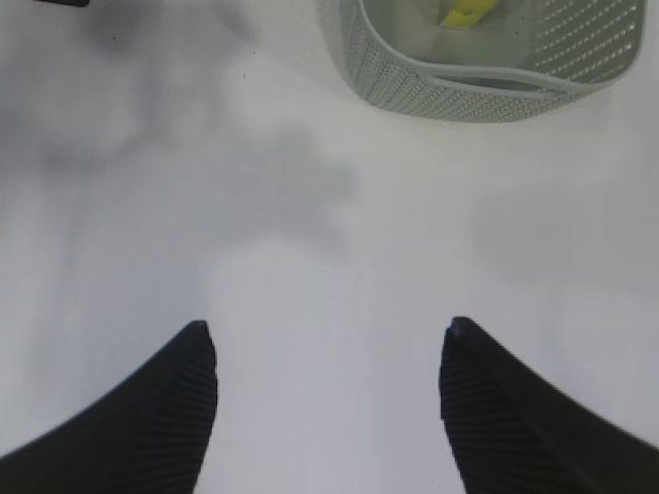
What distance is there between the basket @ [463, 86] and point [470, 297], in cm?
13.4

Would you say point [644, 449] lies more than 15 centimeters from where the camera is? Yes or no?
no

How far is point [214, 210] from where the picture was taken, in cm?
30.2

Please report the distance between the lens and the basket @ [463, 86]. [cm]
24.8

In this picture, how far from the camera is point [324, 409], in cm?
29.5

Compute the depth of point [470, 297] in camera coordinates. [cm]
31.7

